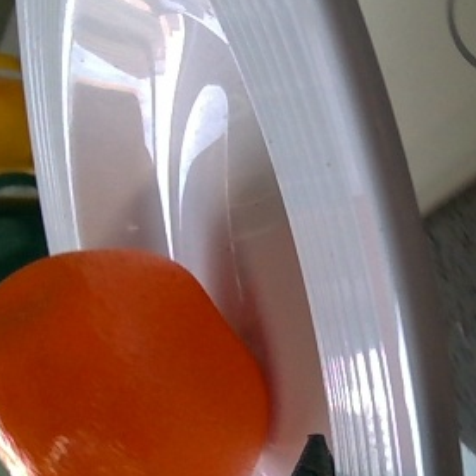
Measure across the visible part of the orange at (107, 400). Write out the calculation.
True size: about 5.3 cm
Opposite edges: (10, 472), (222, 317)
Size in the image = sqrt((222 - 10)^2 + (472 - 317)^2) = 263 px
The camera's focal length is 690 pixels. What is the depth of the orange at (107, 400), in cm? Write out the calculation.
Distance = focal length * true size / size in the image = 690 * 5.3 / 263 = 13.9 cm
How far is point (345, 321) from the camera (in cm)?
7.0
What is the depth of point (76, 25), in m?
0.169
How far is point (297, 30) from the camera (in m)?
0.063
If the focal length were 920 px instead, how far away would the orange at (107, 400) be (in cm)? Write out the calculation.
Distance = focal length * true size / size in the image = 920 * 5.3 / 263 = 18.5 cm
